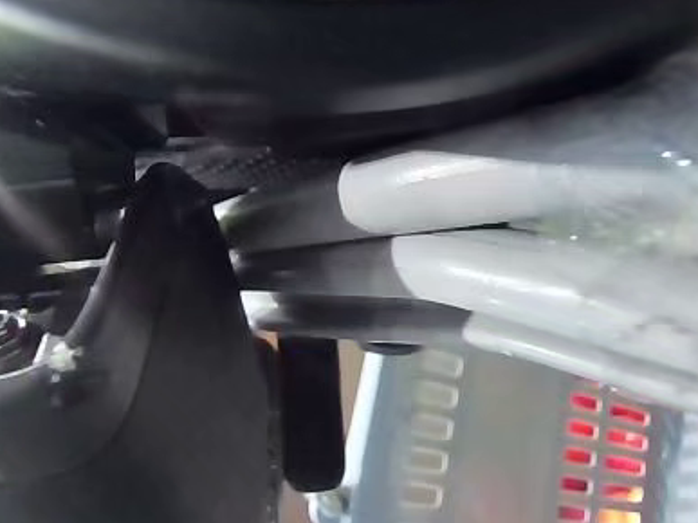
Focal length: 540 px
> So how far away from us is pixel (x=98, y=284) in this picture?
~54 mm
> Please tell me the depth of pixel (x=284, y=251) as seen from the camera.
~78 mm
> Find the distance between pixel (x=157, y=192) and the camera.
~62 mm
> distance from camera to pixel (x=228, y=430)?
~73 mm
